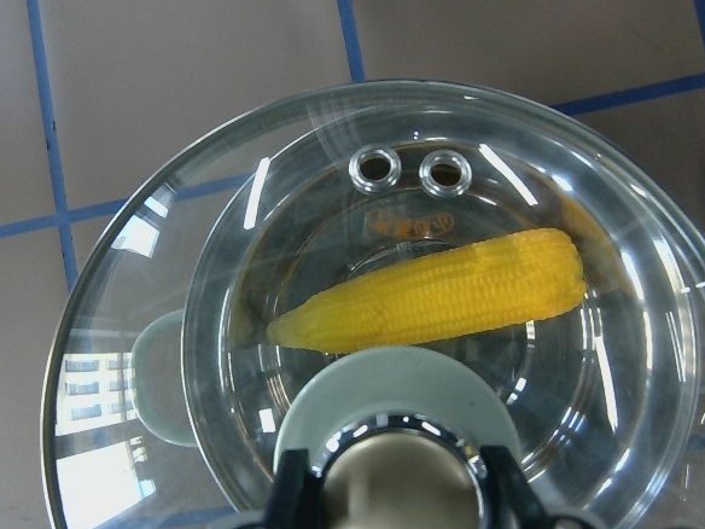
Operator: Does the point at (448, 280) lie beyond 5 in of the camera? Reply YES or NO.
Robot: YES
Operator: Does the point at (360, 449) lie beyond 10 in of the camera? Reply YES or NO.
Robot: NO
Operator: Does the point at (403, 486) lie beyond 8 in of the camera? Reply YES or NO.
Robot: NO
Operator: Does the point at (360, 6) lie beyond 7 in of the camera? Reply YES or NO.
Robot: YES
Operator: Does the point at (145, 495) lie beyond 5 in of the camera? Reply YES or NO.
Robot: YES
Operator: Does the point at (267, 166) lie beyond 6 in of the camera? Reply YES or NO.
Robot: YES
